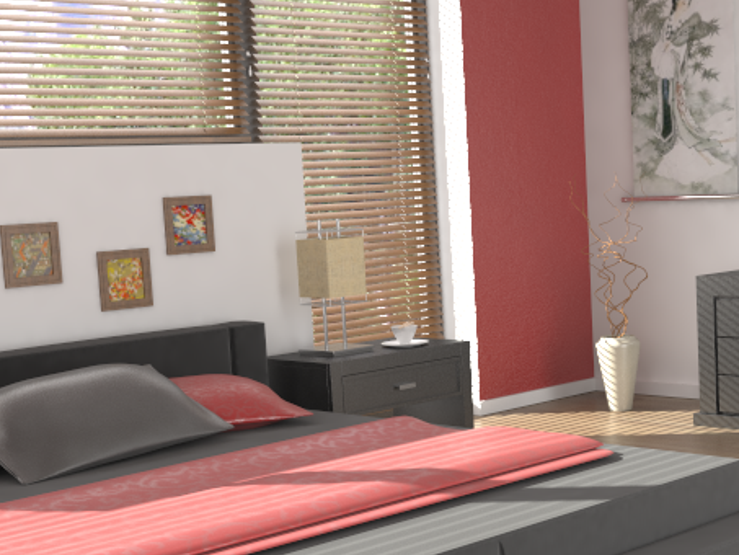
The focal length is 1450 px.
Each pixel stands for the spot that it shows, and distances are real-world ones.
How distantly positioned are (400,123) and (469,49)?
437 mm

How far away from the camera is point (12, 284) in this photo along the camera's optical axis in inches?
186

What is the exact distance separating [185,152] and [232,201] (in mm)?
261

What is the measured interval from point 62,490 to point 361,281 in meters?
2.02

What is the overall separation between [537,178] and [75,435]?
3183mm

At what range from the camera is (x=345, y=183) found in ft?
19.7

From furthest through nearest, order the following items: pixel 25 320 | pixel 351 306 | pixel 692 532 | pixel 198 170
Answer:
pixel 351 306
pixel 198 170
pixel 25 320
pixel 692 532

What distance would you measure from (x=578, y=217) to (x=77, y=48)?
8.45ft

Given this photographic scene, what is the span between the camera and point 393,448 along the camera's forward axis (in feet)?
12.2

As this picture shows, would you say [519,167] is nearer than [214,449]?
No

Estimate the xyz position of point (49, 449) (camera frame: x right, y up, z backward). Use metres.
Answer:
(-0.84, -0.46, -3.88)

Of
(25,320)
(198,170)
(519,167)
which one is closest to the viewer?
(25,320)

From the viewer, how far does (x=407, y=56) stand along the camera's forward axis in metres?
6.25

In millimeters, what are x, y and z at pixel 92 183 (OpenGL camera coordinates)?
(-915, 308, -4926)

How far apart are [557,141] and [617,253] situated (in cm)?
78

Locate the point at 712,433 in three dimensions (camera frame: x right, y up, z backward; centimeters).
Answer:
(134, -61, -555)

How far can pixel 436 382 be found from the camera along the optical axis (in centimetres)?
540

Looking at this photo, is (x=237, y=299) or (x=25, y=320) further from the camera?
(x=237, y=299)

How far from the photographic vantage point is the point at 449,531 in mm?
2980

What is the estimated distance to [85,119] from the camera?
524 cm

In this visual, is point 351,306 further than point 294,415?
Yes

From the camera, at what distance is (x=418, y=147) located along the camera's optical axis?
20.7ft

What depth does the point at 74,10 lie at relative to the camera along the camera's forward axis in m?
5.20
